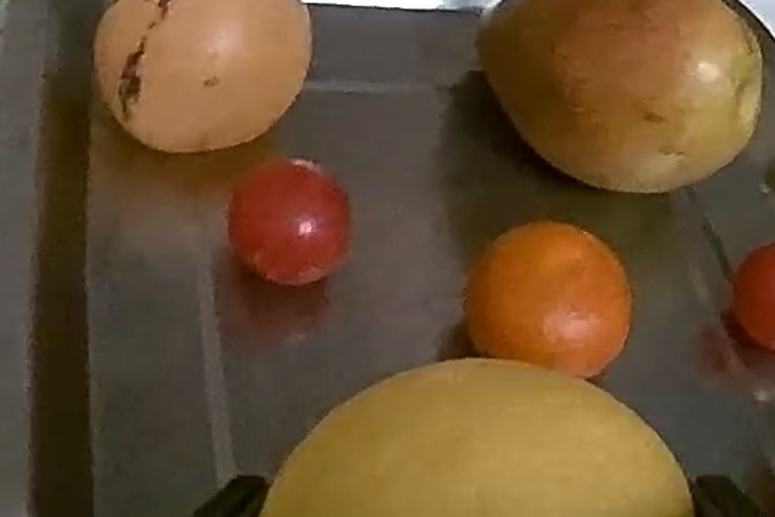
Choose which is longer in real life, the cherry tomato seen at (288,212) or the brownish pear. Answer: the brownish pear
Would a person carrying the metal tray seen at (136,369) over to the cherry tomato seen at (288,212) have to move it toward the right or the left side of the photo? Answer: right
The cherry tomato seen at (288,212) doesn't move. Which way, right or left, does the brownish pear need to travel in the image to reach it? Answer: left
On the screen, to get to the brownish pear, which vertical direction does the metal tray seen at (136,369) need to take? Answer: up
